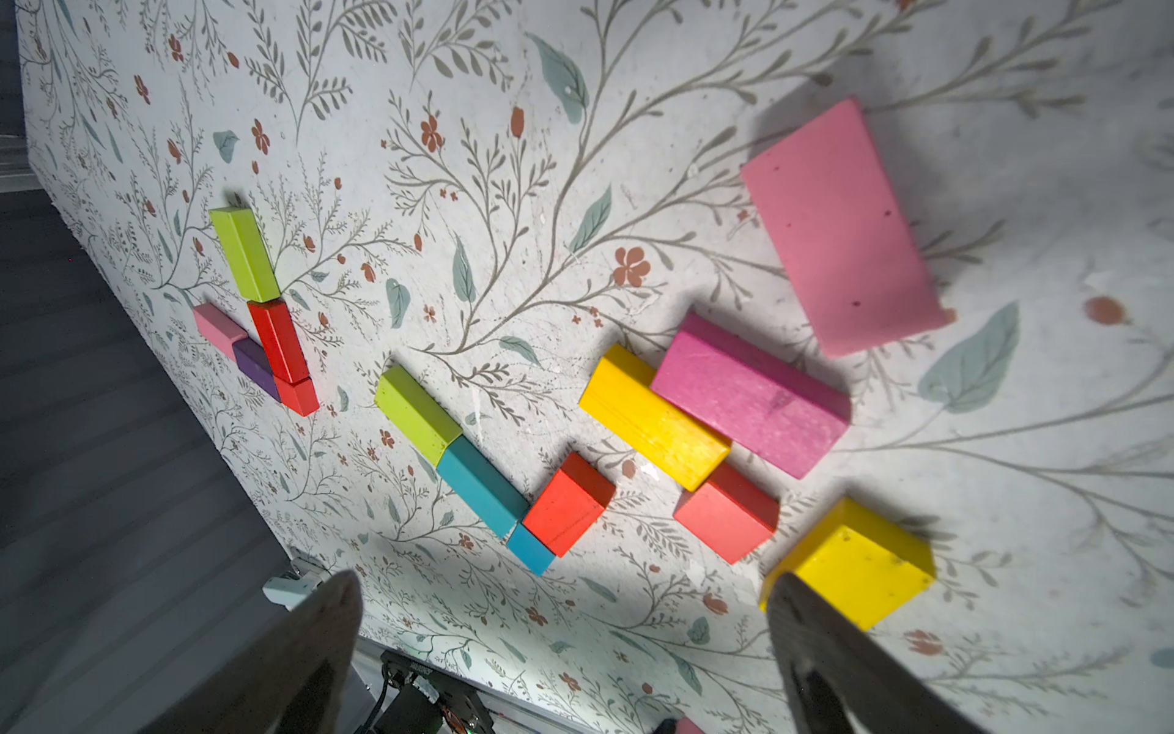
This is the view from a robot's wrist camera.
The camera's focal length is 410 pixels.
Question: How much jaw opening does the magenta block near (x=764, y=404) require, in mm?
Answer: 31 millimetres wide.

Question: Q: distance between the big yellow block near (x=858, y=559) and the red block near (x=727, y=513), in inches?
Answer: Somewhere around 1.7 inches.

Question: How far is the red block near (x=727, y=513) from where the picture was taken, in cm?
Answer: Depth: 16.5 centimetres.

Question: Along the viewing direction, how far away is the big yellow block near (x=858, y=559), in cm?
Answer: 14.5 centimetres.

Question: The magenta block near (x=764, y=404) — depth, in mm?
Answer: I'd estimate 140 millimetres.

